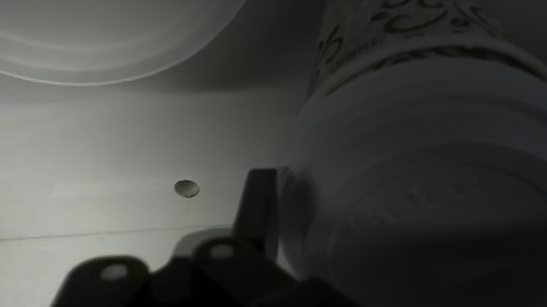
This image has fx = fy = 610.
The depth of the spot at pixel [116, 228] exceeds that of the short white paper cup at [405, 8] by 20.5 cm.
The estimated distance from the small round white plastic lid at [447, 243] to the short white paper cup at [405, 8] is 6.9 cm.
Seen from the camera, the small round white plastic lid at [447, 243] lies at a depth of 14.8 cm.
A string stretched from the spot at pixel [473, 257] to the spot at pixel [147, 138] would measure 21.8 cm.
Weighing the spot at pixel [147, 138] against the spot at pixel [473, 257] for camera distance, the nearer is the spot at pixel [473, 257].
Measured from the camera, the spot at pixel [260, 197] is 14.2 cm away.
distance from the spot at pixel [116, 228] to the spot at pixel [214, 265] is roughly 27.7 cm
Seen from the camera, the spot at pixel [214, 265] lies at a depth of 11.5 cm.
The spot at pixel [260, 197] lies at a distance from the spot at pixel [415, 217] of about 3.7 cm.
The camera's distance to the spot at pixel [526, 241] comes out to 14.6 cm.
